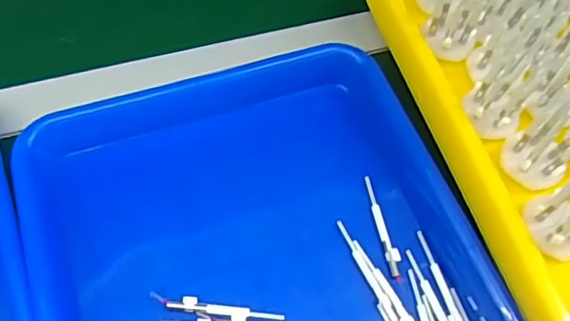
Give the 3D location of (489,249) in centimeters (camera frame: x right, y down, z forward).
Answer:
(12.1, 5.3, 34.2)

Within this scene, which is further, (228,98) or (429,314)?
(228,98)

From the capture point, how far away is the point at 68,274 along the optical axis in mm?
325

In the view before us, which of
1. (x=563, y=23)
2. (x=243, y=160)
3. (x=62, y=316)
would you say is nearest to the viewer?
(x=62, y=316)

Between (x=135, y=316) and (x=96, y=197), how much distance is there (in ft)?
0.25

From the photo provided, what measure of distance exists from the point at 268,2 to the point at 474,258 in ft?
2.13

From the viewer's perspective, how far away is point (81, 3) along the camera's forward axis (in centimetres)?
82.9

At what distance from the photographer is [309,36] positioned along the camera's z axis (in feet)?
1.48

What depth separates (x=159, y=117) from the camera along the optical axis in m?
0.38

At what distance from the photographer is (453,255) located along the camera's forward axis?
358 mm

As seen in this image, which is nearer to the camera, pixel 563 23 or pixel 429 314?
pixel 429 314

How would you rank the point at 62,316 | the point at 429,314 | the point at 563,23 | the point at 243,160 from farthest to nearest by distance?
the point at 563,23, the point at 243,160, the point at 429,314, the point at 62,316

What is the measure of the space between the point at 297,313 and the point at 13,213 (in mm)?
176

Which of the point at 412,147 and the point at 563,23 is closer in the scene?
the point at 412,147

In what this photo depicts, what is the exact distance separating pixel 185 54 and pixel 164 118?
8.7cm

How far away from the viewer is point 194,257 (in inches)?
13.78

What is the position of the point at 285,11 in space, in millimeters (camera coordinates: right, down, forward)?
(1, -237, 893)

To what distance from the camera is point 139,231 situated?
0.35 meters

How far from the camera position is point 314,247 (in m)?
0.36

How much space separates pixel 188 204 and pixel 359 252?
11.2 centimetres

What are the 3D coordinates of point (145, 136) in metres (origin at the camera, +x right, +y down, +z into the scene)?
(-0.092, -0.016, 0.373)

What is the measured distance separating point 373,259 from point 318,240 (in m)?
0.04

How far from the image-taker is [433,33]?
0.40 metres
